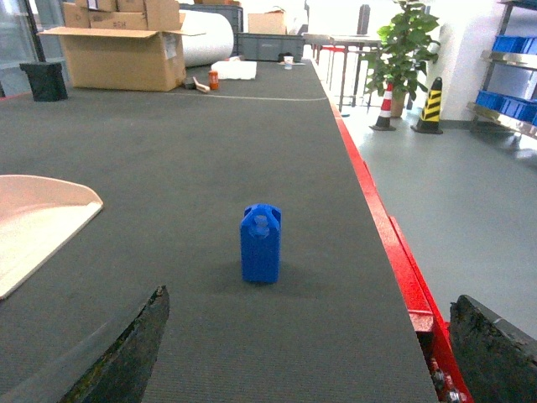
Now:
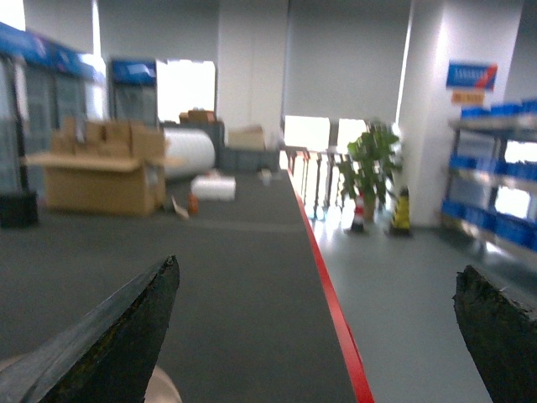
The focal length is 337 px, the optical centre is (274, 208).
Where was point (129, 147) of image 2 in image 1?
[144, 15]
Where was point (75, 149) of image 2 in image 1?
[90, 21]
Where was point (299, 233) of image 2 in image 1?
[323, 107]
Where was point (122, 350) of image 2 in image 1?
on the gripper
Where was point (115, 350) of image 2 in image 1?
on the gripper
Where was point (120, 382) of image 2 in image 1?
on the gripper
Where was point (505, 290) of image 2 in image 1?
on the gripper
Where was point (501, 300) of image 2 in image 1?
on the gripper
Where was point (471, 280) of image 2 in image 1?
on the gripper
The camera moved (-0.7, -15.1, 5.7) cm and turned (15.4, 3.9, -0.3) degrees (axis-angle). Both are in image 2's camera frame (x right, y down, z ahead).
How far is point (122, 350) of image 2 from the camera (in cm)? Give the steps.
Match in image 1: it moves with the camera, so can't triangulate
Depth by eye: about 6.8 cm
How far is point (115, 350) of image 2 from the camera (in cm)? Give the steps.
Match in image 1: it moves with the camera, so can't triangulate
Depth by eye: about 6.7 cm
